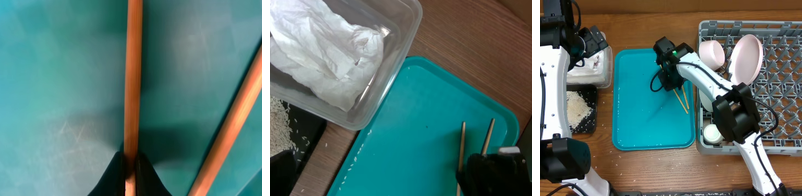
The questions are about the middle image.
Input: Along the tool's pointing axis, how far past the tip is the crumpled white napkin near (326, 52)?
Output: About 0.180 meters, forward only.
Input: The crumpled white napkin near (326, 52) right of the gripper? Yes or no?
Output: no
